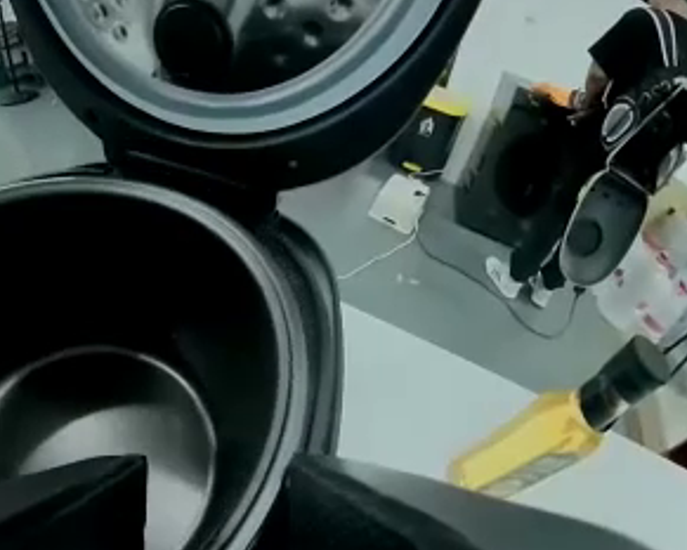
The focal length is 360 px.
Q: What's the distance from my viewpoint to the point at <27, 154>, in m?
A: around 1.688 m
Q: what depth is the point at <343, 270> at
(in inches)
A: around 64.8 in
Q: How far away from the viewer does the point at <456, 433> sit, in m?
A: around 0.350 m
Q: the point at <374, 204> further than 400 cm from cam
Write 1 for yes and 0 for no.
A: 0
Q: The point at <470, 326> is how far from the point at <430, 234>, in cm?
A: around 61.1 cm
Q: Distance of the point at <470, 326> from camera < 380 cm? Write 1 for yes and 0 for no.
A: 1
